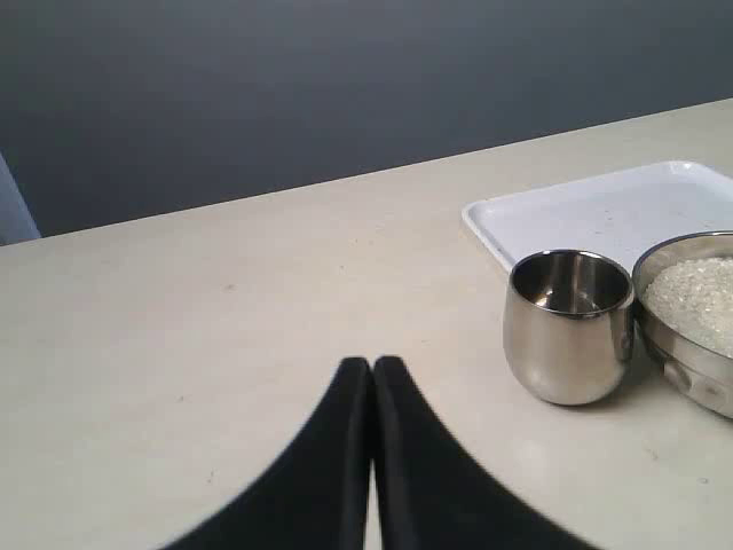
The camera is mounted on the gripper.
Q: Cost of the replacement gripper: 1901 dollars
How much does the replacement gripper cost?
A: The replacement gripper costs 1901 dollars.
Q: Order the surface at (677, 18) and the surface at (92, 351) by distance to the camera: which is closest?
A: The surface at (92, 351)
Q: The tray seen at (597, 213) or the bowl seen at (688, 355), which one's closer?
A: The bowl
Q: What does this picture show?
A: A pale tabletop with a shiny metal cup, a metal bowl of white grains and a white tray on the right, with dark gripper fingers at the bottom.
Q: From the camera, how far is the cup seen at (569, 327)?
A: Around 324 mm
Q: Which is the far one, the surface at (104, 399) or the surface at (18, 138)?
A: The surface at (18, 138)
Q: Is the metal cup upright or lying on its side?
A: Upright
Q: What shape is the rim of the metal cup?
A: Round
